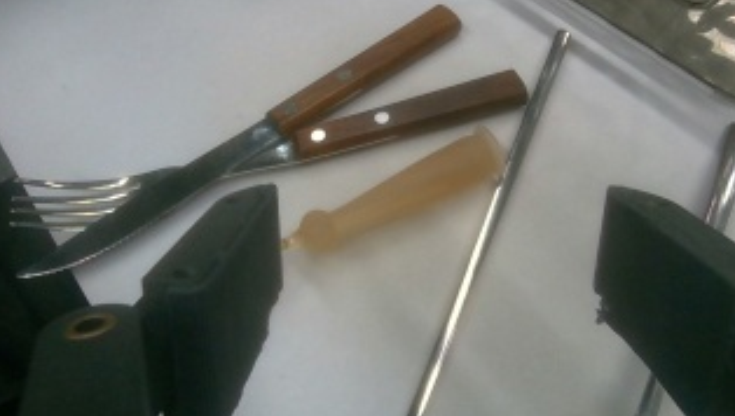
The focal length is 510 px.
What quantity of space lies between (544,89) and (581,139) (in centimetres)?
2.8

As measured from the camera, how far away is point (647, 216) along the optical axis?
3.32 inches

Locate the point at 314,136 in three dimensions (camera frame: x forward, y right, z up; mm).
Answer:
(204, -21, 29)

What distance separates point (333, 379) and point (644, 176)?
0.14 m

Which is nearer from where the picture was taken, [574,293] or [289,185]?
[574,293]

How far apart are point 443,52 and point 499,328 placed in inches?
4.98

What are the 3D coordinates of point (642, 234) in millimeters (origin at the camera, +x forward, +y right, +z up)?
(84, 47, -5)

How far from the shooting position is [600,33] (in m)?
0.23

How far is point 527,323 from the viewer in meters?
0.17

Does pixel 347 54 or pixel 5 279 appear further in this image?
pixel 5 279

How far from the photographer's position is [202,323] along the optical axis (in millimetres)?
68

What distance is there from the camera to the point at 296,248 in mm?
195

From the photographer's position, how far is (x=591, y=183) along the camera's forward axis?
19.5cm

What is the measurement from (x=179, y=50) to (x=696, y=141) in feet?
0.77

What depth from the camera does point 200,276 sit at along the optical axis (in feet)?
0.23

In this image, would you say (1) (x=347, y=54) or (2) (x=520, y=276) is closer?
(2) (x=520, y=276)

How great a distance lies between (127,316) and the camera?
2.68 inches

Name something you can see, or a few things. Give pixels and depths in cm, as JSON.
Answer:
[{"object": "knife", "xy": [228, 160], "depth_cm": 20.7}, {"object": "fork", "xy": [275, 150], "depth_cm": 20.8}]
